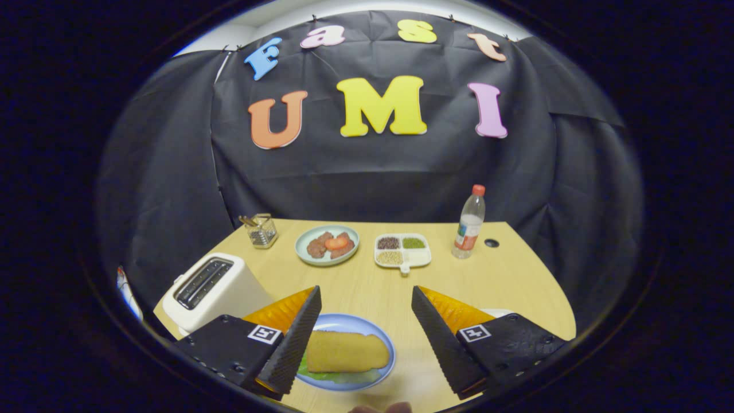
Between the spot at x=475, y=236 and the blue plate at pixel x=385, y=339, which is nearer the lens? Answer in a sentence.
Of the blue plate at pixel x=385, y=339 and the spot at x=475, y=236, the lower depth value goes to the blue plate at pixel x=385, y=339.
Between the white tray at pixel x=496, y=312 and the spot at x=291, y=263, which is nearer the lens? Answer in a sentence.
Of the spot at x=291, y=263 and the white tray at pixel x=496, y=312, the lower depth value goes to the white tray at pixel x=496, y=312.
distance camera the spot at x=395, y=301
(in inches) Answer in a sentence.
The camera is separated from the spot at x=395, y=301 by 13.7 inches.
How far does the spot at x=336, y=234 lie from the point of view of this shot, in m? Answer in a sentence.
Seen from the camera, the spot at x=336, y=234 lies at a depth of 0.605 metres.
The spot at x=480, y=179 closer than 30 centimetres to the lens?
No.
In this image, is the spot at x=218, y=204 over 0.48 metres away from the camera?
Yes.
